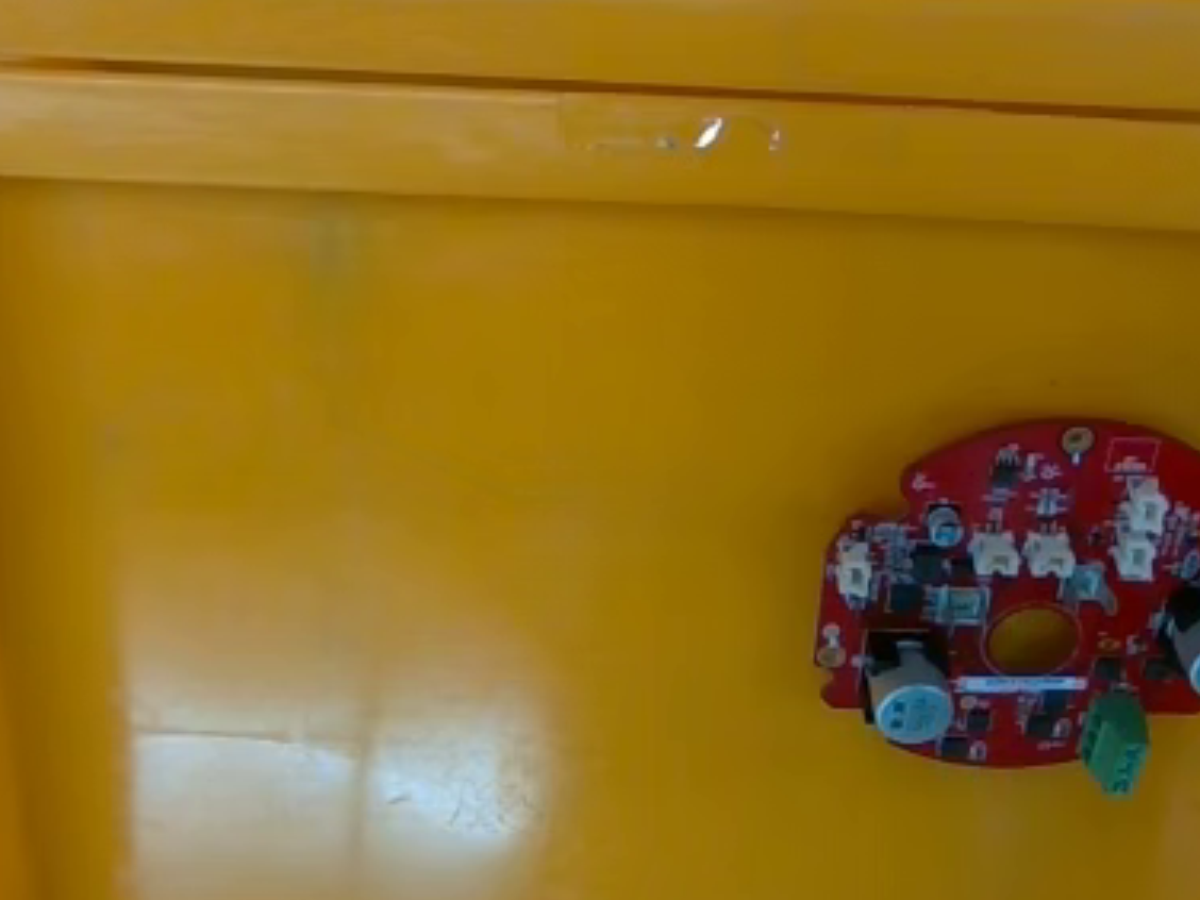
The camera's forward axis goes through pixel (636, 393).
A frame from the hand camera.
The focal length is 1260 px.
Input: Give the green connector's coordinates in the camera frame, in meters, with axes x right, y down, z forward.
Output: (0.102, 0.074, 0.266)
